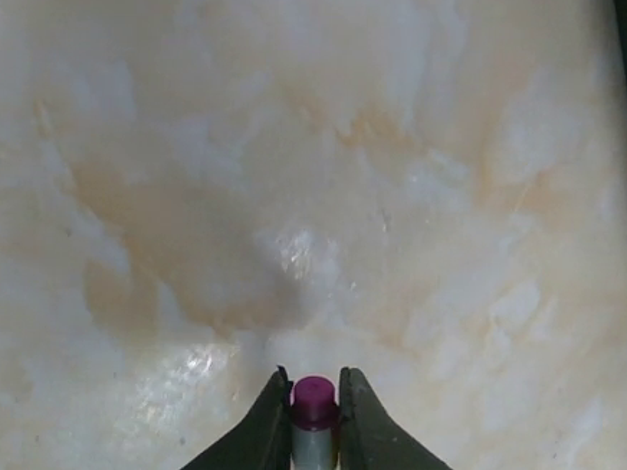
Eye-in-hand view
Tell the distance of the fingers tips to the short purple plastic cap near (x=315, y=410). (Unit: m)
0.024 meters, roughly.
